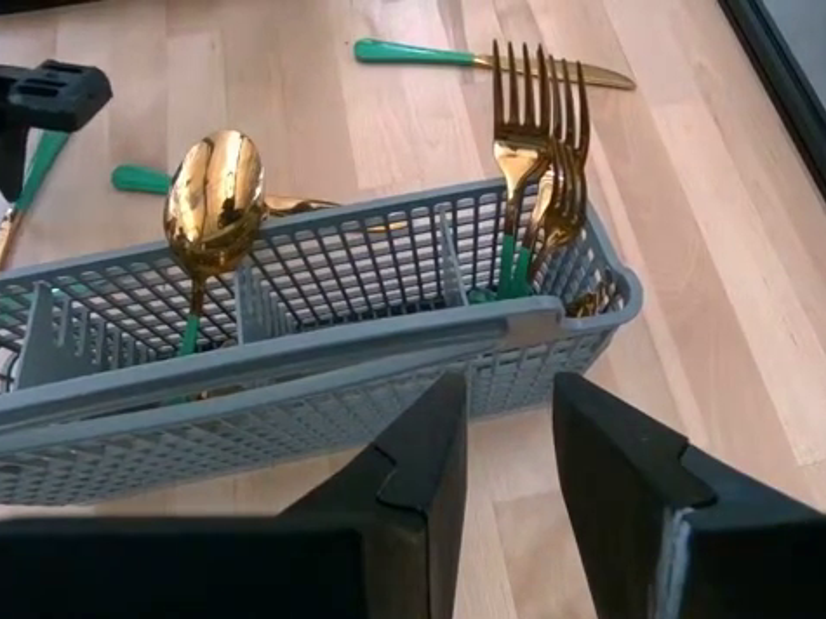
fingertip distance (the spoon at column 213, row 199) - 20.6 cm
